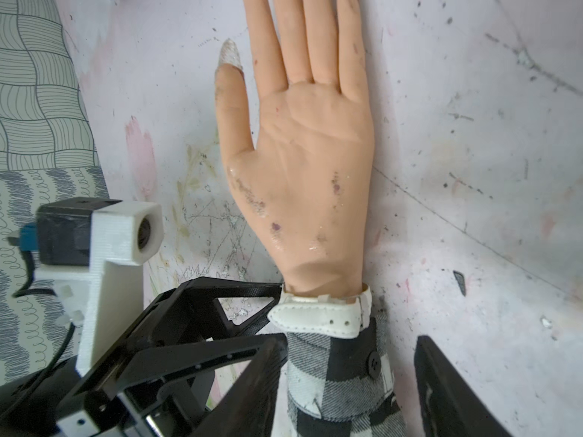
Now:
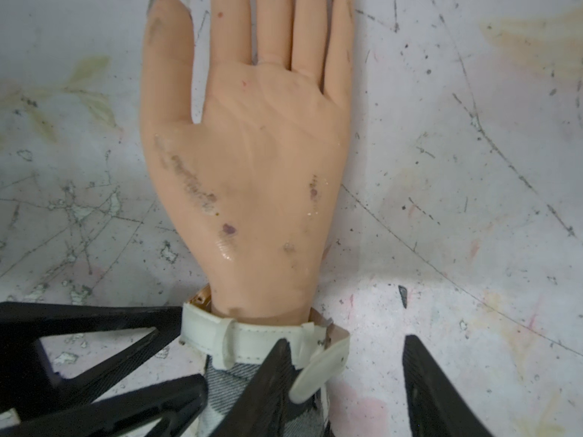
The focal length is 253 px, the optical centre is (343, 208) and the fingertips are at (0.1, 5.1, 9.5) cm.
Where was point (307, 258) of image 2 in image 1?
[339, 245]
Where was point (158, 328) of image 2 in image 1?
[274, 298]
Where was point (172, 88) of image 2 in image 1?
[232, 132]
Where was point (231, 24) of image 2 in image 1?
[263, 66]
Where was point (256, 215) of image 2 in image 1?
[293, 213]
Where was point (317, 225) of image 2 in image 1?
[343, 216]
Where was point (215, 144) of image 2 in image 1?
[262, 164]
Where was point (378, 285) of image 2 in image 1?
[431, 270]
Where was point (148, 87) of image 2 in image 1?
[220, 136]
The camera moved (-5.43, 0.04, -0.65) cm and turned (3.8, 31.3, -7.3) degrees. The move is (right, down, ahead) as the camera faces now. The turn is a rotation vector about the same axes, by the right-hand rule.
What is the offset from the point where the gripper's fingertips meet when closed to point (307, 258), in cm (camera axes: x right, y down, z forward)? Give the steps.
Match in image 1: (339, 245)
Lens distortion: small
With the camera's turn undone = (339, 245) rotated by (-3.8, -31.3, 7.3) degrees = (175, 260)
Parallax in x = 175 - 307 = -132 px
Pixels from centre = 175 - 343 = -168 px
Depth = (focal length · move right - pixels from centre · move ahead) / parallax = (253 · (-5.43) - (-168) · (-0.65)) / (-132) = (-1373.79 - 109.2) / (-132) = -1482.99 / (-132) = 11.2 cm
Right of the camera = (x - centre x) · depth / focal length = (307 - 343) · 11.2 / 253 = -1.6 cm
Down from the camera = (y - centre y) · depth / focal length = (258 - 208) · 11.2 / 253 = 2.2 cm
Offset = (right, down, depth) - fingertips = (-1.6, 2.2, 11.2) - (0.1, 5.1, 9.5) = (-1.7, -2.9, 1.7) cm
Between the fingers? no
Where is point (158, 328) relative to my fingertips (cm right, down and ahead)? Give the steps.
Match in image 1: (274, 298)
Lens distortion: small
With the camera's turn undone = (274, 298) rotated by (-3.8, -31.3, 7.3) degrees = (48, 336)
Parallax in x = 48 - 158 = -110 px
Pixels from centre = 48 - 343 = -295 px
Depth = (focal length · move right - pixels from centre · move ahead) / parallax = (253 · (-5.43) - (-295) · (-0.65)) / (-110) = (-1373.79 - 191.75) / (-110) = -1565.54 / (-110) = 14.2 cm
Right of the camera ≈ -10.5 cm
Down from the camera ≈ 6.4 cm
Offset = (right, down, depth) - fingertips = (-10.5, 6.4, 14.2) - (0.1, 5.1, 9.5) = (-10.6, 1.3, 4.7) cm
Between the fingers? no
